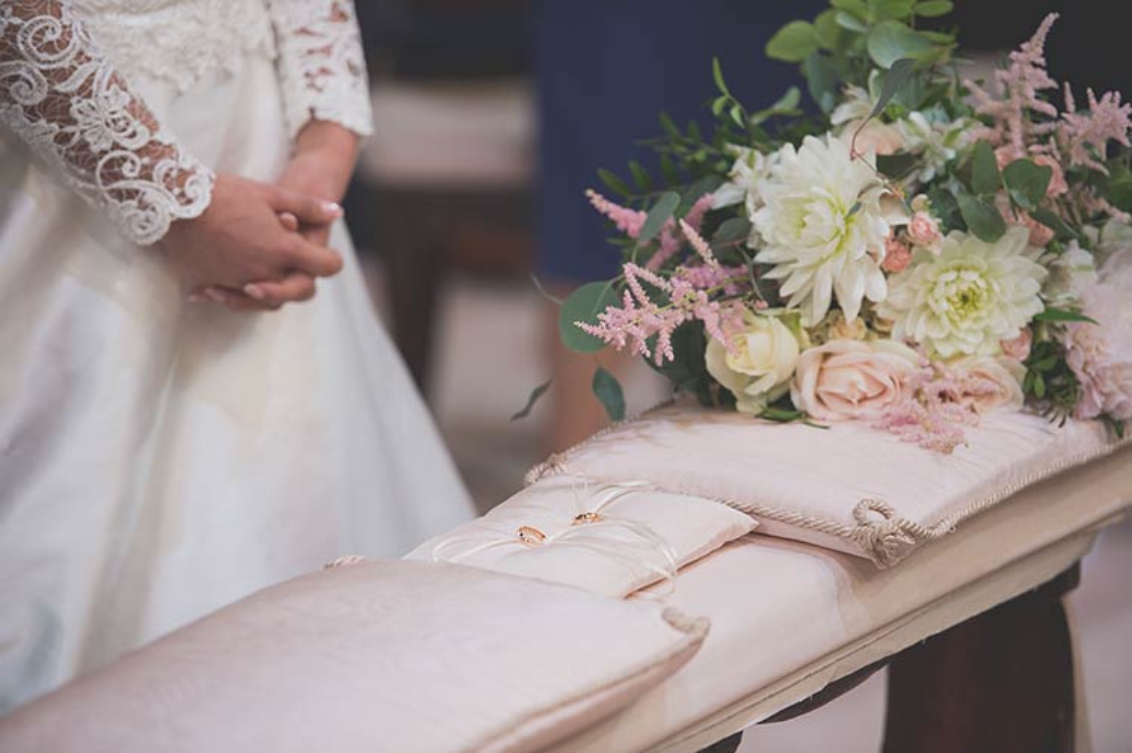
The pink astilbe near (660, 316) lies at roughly 4.0ft from the camera.
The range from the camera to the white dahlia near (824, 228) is 4.1ft.
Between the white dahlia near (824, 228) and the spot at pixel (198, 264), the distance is 1.4ft.
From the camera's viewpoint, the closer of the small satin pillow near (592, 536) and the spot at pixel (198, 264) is the small satin pillow near (592, 536).
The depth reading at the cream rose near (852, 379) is 4.2ft.
